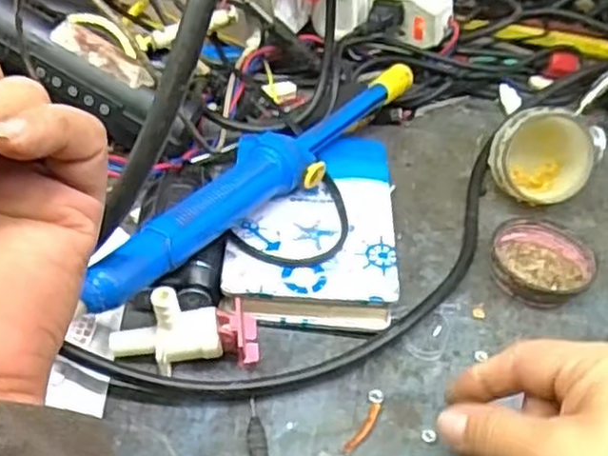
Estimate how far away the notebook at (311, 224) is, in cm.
45.9
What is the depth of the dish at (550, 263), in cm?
46.0
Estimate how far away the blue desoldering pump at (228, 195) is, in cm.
44.4
